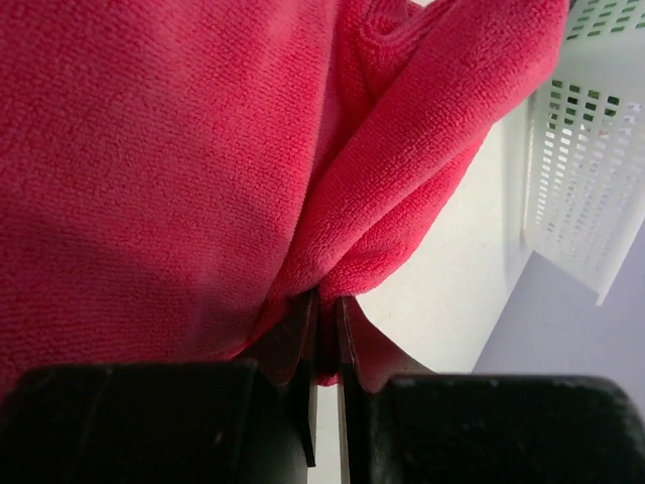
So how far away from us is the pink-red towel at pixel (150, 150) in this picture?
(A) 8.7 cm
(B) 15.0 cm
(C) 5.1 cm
A
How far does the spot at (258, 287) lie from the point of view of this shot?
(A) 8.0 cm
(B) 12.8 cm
B
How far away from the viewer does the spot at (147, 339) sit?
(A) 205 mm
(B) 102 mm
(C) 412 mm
B
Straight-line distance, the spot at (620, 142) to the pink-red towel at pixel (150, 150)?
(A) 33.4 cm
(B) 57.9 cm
A
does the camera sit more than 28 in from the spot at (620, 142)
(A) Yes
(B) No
B
